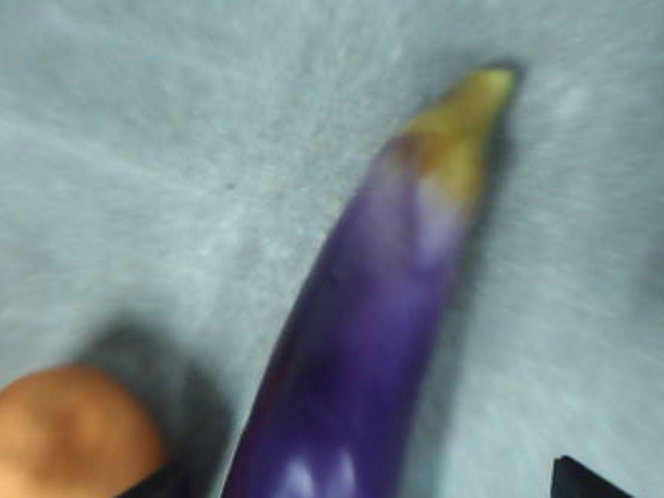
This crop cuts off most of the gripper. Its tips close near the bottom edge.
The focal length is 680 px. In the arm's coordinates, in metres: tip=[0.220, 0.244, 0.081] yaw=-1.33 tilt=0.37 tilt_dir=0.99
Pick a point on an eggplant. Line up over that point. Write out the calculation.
Eggplant: pixel (351, 412)
Going straight down, the gripper lands at: (404, 442)
Error right in the image ~ -0.011 m
Error up in the image ~ 0.007 m
Image right, in the arm's axes = (cos(yaw), sin(yaw)) = (cos(-1.33), sin(-1.33)) = (0.238, -0.971)
Image up, in the arm's axes = (-sin(yaw), cos(yaw)) = (0.971, 0.238)
Move = error right * image right + error up * image up = -0.011 * (0.238, -0.971) + 0.007 * (0.971, 0.238) = (0.004, 0.012) m
New position = tip + move = (0.220, 0.244) + (0.004, 0.012) = (0.224, 0.256) m
Distance to move = sqrt(0.004**2 + 0.012**2) = 0.013 m
Already lined up (within 0.02 m)? 0.013 < 0.02, so yes
